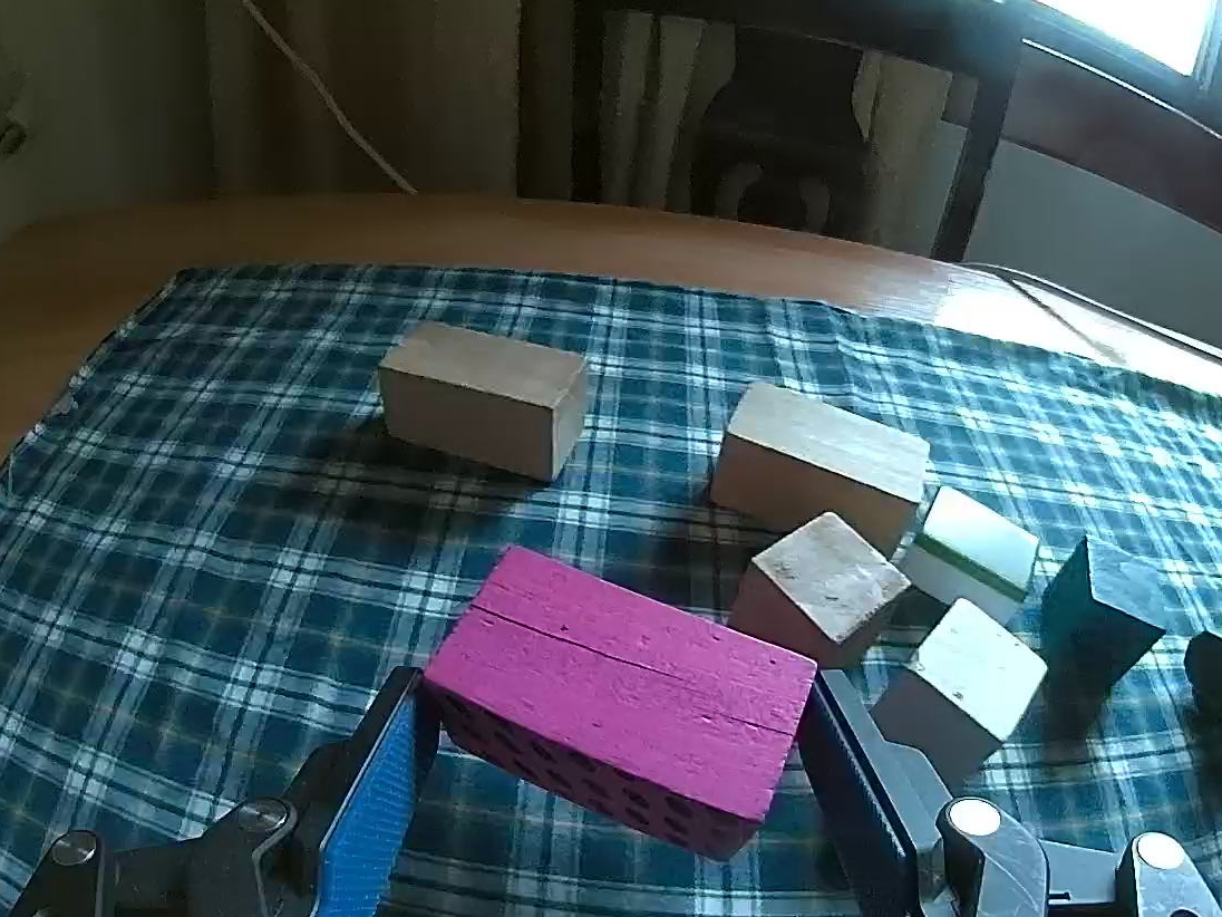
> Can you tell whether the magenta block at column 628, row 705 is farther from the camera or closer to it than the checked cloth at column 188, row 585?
closer
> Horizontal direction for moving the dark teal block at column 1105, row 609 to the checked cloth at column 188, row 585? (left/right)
left
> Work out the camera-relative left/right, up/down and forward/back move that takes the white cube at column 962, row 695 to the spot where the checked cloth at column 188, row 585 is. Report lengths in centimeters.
left 19.9 centimeters, up 1.8 centimeters and forward 3.8 centimeters
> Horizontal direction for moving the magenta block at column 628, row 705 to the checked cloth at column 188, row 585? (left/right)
left
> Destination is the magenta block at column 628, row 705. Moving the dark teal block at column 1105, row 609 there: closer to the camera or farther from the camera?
closer
